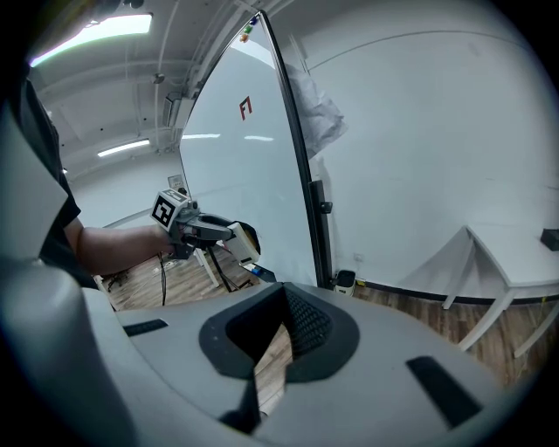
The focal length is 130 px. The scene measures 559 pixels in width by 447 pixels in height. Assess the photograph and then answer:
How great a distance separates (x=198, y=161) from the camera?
2.179ft

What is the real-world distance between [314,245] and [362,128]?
101.7 cm

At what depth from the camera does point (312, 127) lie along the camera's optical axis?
9.60 inches

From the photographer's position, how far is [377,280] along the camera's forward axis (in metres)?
1.065

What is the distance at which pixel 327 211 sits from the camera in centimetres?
25.8

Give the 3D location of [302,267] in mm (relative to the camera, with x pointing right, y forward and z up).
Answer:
(63, 375, -138)

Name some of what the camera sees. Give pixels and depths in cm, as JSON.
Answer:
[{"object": "eraser", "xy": [244, 244], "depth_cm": 30.4}]

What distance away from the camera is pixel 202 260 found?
1.542 metres

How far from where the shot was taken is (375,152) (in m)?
0.779

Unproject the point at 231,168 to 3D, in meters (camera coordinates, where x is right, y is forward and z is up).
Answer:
(-0.180, 0.444, 0.190)

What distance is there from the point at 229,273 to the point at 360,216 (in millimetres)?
1946

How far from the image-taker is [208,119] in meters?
0.449

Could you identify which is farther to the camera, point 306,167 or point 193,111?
point 193,111

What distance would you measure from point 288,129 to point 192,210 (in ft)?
0.945

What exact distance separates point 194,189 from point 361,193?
4.332 feet

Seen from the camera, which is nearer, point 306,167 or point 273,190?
point 306,167

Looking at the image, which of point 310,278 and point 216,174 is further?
point 216,174

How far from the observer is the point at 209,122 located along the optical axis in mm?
451
